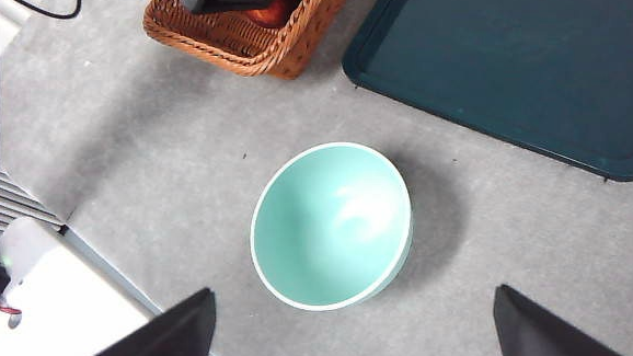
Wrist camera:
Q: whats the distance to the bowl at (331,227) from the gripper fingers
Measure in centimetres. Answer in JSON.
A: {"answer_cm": 27.2}
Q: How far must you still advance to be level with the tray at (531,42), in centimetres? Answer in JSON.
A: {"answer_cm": 29.5}
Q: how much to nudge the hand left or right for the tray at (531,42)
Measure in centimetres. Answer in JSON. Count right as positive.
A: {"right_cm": 13.7}
